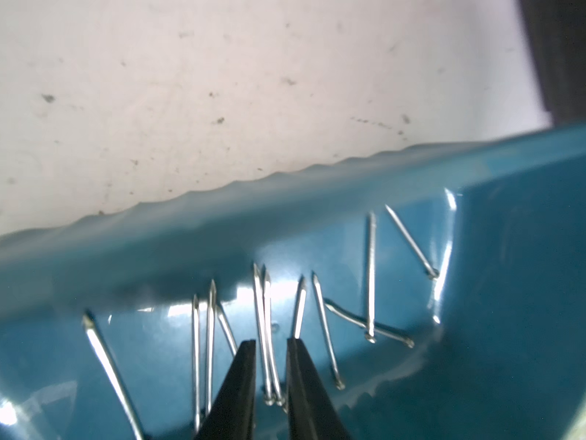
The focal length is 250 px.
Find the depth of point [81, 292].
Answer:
7.9 cm
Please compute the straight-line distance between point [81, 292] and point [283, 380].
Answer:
10.1 cm
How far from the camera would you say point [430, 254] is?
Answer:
14.6 cm
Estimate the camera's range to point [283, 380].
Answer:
13.1 cm
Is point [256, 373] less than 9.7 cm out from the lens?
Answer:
No
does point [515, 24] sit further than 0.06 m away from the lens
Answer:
Yes
